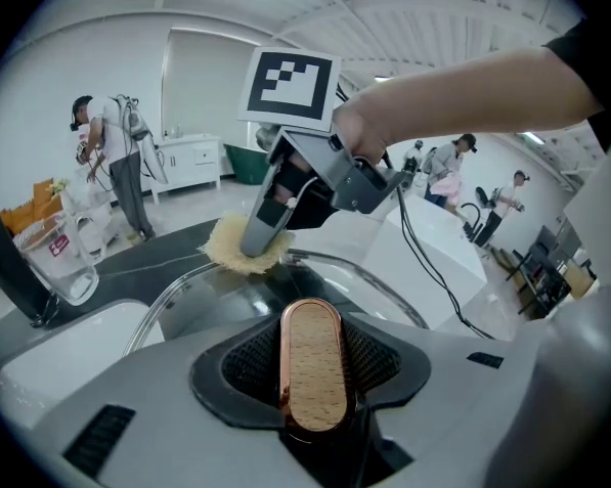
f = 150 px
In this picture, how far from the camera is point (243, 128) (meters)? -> 2.354 meters
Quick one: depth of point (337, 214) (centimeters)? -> 212.2 centimeters
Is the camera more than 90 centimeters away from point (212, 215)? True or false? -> true
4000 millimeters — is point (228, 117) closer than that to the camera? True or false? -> true
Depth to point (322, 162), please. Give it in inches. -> 4.1 inches
